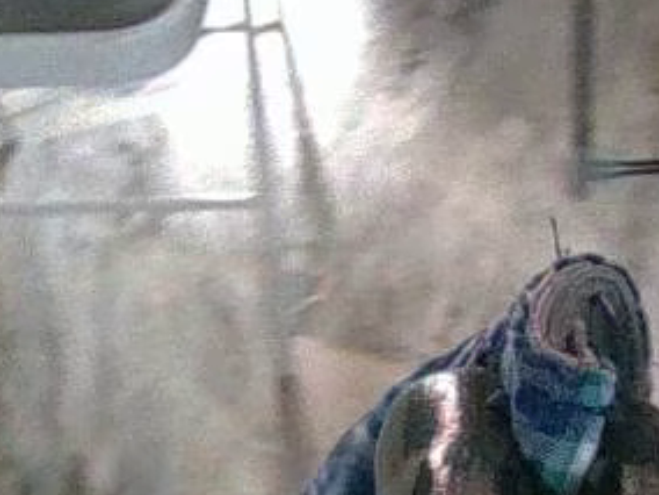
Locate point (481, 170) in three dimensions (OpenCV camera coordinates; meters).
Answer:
(0.187, -0.093, 1.170)

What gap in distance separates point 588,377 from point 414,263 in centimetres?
100.3

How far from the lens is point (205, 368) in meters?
1.003

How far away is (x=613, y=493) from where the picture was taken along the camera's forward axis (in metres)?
0.067

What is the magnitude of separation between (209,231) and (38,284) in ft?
0.639

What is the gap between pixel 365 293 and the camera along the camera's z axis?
3.445 feet

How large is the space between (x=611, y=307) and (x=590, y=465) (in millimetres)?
23

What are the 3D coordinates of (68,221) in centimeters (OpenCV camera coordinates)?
(-29.9, -2.6, 118.2)

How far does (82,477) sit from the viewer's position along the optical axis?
36.77 inches

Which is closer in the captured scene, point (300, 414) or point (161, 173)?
point (300, 414)

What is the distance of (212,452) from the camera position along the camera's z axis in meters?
0.933

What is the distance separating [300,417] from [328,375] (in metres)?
0.056

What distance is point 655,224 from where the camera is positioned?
3.512ft

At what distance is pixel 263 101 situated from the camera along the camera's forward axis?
917 mm

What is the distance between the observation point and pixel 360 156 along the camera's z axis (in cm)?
121.1

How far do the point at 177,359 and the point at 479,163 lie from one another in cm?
43.4

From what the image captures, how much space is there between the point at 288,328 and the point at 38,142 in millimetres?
471

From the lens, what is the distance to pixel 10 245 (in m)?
1.166

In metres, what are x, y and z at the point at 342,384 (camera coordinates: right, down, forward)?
(0.014, 0.139, 0.966)
